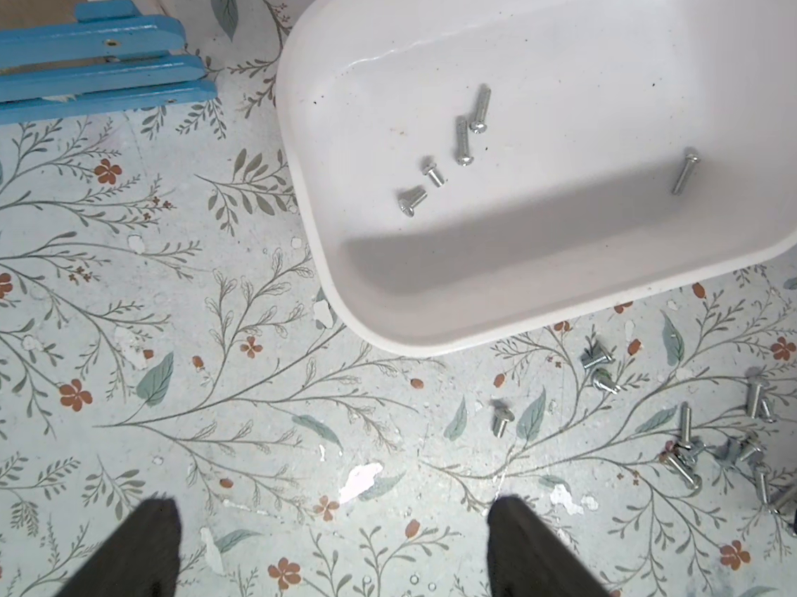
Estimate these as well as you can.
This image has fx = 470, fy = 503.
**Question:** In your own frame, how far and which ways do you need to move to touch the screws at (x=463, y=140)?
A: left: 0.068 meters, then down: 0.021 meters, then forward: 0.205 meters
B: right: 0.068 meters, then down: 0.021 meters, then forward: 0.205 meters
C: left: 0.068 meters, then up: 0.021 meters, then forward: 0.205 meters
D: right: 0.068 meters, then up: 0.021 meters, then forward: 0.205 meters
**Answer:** D

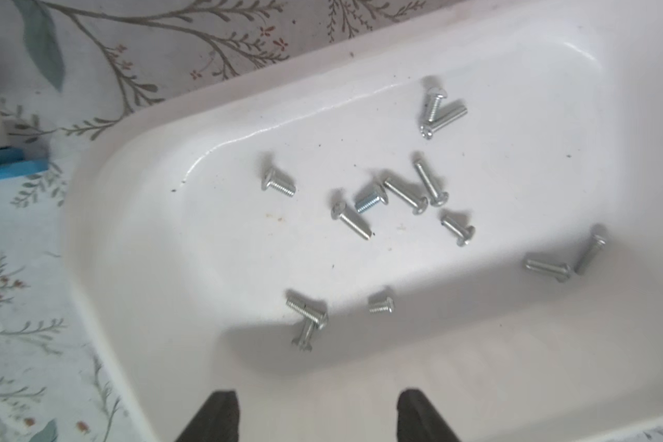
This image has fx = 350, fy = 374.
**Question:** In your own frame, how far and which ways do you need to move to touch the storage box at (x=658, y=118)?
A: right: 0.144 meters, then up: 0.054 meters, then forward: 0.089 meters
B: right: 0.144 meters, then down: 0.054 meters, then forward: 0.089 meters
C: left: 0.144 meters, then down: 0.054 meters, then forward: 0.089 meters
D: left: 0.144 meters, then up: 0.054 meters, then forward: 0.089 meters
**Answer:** A

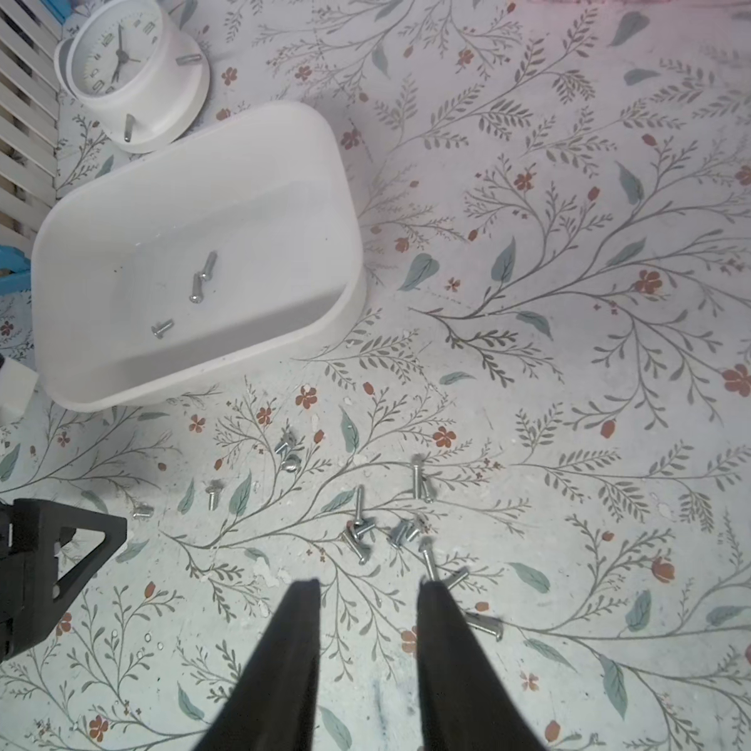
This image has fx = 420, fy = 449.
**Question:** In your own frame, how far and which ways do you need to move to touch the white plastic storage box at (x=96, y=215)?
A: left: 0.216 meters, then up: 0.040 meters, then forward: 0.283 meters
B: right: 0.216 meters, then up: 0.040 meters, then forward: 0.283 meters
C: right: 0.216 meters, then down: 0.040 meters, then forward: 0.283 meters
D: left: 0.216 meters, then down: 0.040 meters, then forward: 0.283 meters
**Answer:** A

